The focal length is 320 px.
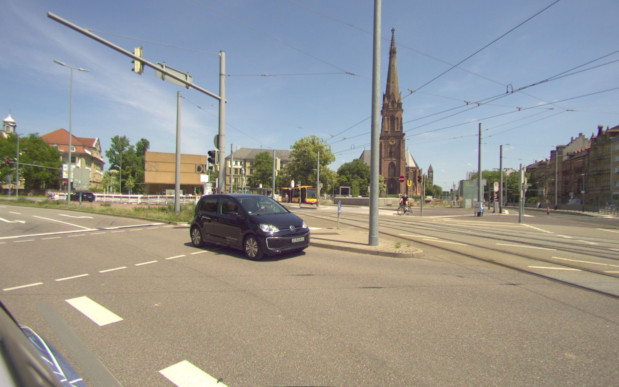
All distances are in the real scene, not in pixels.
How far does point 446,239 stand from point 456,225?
24.1 ft

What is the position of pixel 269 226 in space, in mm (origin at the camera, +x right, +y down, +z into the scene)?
(-843, 784, 7593)

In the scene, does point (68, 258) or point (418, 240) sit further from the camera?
point (418, 240)

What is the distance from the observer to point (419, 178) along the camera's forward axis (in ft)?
80.0

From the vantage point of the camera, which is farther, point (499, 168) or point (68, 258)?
point (499, 168)

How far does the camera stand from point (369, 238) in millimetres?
9651

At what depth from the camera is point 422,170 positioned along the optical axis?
80.8ft

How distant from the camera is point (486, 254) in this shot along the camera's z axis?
7809mm

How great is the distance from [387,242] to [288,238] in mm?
2893

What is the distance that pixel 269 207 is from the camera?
864 centimetres

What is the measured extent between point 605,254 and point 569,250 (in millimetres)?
707

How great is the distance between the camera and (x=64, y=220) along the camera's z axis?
54.2 feet

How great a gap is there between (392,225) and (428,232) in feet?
10.3

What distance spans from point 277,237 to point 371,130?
3.60 meters

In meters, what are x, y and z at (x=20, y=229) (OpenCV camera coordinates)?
(-11.32, 1.45, 12.83)

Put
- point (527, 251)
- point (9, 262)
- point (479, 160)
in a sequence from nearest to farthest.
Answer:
point (9, 262)
point (527, 251)
point (479, 160)

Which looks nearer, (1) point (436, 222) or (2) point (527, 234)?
(2) point (527, 234)

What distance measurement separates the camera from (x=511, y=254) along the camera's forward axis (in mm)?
8011

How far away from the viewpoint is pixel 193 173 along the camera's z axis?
171ft

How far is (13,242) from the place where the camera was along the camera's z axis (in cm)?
956

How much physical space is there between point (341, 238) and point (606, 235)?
11.5 m

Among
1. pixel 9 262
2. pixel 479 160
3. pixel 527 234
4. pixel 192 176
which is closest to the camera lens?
pixel 9 262

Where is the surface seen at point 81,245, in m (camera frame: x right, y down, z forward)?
(-6.18, 1.44, 8.91)
